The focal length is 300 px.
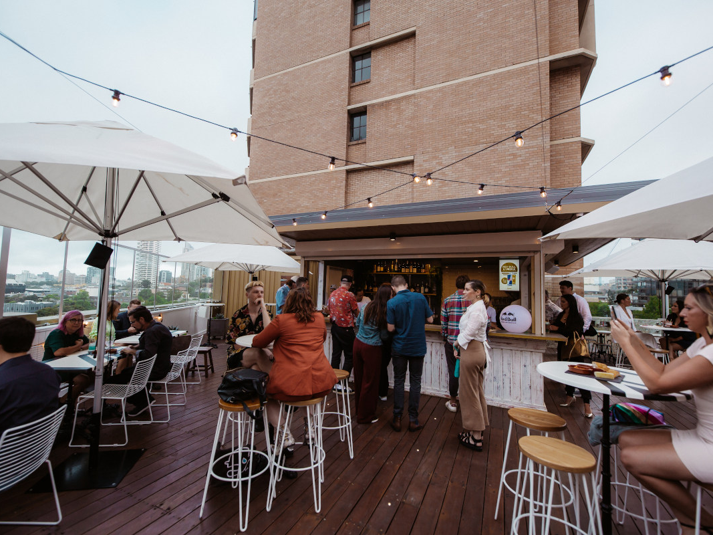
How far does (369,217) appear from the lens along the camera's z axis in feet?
20.2

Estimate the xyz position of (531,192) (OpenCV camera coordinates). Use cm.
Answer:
(275, -117, 485)

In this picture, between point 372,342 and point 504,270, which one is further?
point 504,270

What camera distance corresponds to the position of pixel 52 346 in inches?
147

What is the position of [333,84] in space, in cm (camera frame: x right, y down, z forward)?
(-85, -667, 1110)

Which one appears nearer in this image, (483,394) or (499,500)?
(499,500)

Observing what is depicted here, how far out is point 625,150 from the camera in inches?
373

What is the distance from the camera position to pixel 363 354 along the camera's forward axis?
13.5 feet

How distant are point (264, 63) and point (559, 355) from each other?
46.9ft

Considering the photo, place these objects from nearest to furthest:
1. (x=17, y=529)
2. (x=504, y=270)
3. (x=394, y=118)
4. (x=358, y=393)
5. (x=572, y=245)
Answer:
(x=17, y=529) → (x=358, y=393) → (x=504, y=270) → (x=572, y=245) → (x=394, y=118)

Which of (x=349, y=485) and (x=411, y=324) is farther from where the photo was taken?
(x=411, y=324)

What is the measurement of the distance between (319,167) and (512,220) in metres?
7.66

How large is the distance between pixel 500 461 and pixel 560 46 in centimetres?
1060

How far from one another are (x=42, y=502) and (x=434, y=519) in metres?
3.15

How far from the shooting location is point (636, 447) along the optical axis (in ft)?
6.18

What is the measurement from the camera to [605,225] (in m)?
2.60

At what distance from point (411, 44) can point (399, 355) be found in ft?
35.0

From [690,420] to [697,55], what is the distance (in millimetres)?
4902

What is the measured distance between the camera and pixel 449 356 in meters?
4.84

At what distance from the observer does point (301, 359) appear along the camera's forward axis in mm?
2576

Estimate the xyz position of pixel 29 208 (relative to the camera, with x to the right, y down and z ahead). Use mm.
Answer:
(-3667, -651, 3312)

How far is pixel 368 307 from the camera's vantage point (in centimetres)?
410

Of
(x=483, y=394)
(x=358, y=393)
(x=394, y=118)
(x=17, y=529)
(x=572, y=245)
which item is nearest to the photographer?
(x=17, y=529)
